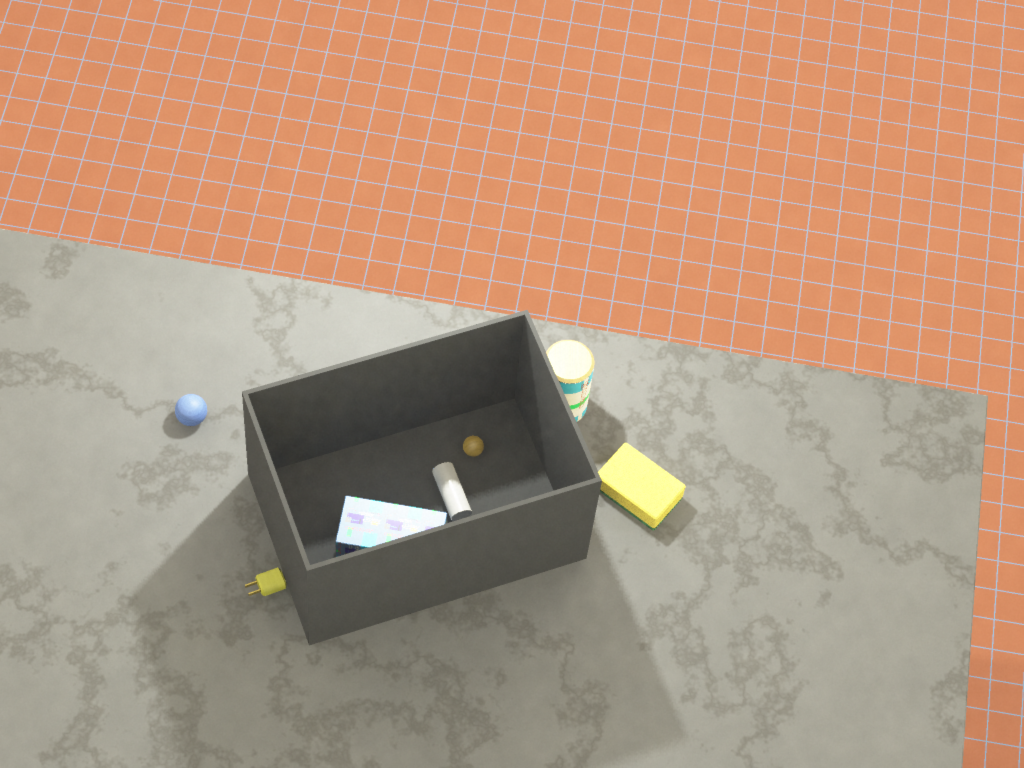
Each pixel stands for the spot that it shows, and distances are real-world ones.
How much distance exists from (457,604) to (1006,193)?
5.745 feet

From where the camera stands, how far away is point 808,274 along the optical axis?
14.066 feet

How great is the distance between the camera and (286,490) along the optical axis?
124.37 inches

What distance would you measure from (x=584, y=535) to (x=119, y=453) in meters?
0.629

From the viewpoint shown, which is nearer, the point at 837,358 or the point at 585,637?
the point at 585,637

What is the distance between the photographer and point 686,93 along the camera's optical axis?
14.674 ft

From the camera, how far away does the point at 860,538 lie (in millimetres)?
3178

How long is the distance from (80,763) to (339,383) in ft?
1.867

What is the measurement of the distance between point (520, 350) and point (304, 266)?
1167 millimetres

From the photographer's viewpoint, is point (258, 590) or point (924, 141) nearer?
point (258, 590)

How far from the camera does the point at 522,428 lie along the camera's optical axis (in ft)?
10.587

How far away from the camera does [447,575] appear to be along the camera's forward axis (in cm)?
302.4

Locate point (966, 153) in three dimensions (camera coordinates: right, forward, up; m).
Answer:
(0.841, 4.443, 0.427)

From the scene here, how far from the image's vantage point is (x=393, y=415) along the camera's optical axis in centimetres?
316.6

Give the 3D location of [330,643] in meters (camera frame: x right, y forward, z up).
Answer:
(-0.231, 3.057, -0.330)

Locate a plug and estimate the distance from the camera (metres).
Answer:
(269, 582), 3.073 metres

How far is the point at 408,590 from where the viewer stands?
3020 mm

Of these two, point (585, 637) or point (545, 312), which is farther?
point (545, 312)
